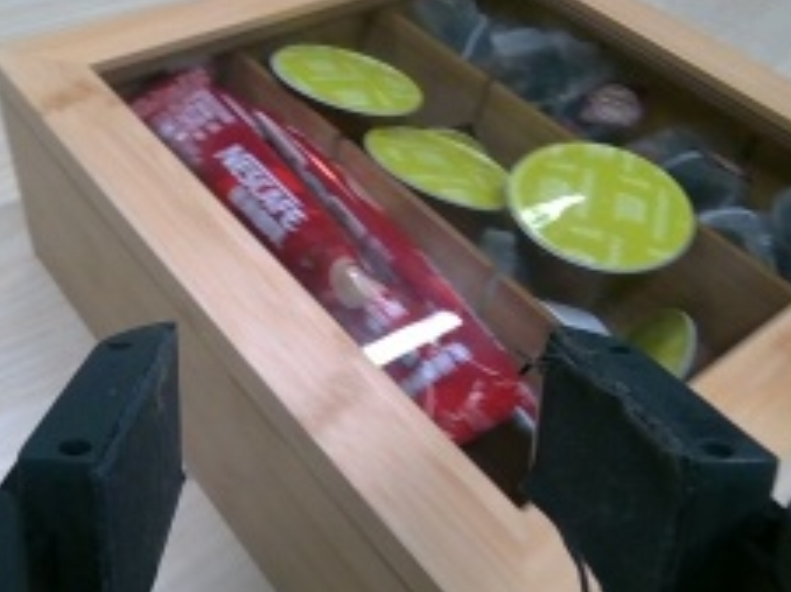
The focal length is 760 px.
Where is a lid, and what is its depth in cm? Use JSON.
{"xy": [600, 204], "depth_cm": 21.9}
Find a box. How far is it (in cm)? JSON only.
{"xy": [425, 572], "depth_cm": 13.9}
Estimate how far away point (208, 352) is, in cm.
18.2
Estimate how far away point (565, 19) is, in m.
0.295
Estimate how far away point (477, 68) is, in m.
0.273
